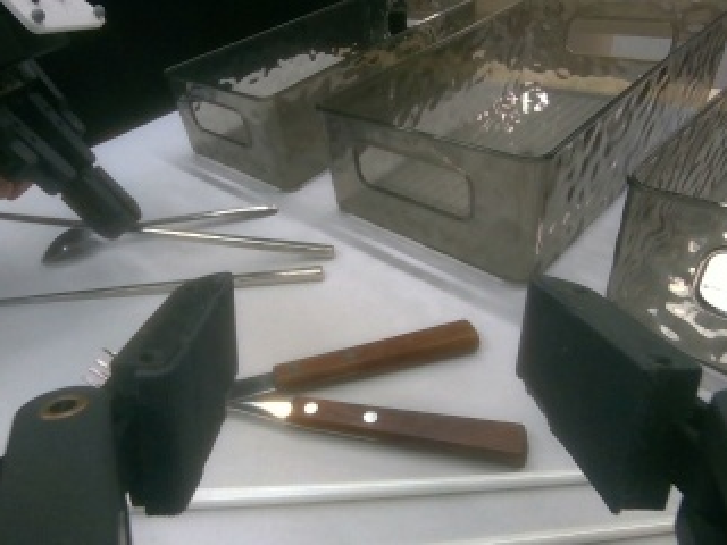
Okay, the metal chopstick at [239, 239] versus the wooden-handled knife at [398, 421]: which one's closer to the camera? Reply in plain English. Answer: It looks like the wooden-handled knife is nearer.
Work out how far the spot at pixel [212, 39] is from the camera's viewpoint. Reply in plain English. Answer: The spot at pixel [212, 39] sits about 75.9cm away.
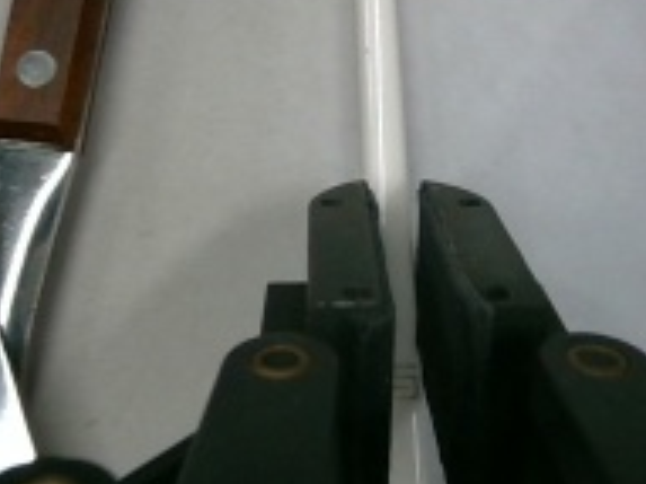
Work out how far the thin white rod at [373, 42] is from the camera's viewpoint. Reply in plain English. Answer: The thin white rod at [373, 42] sits about 12.0cm away.
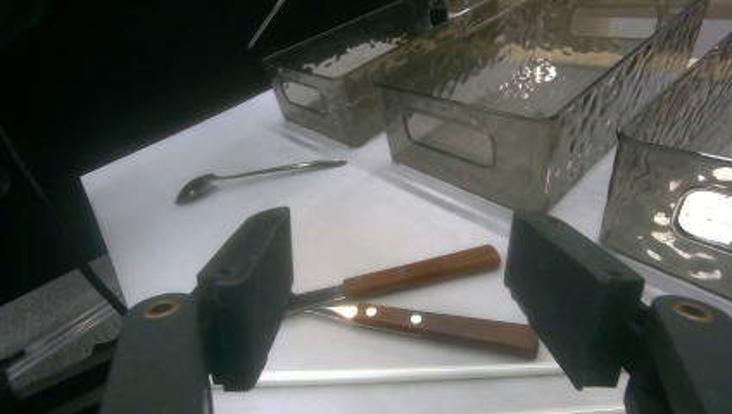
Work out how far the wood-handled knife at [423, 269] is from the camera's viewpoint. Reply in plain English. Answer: The wood-handled knife at [423, 269] sits about 23.2cm away.
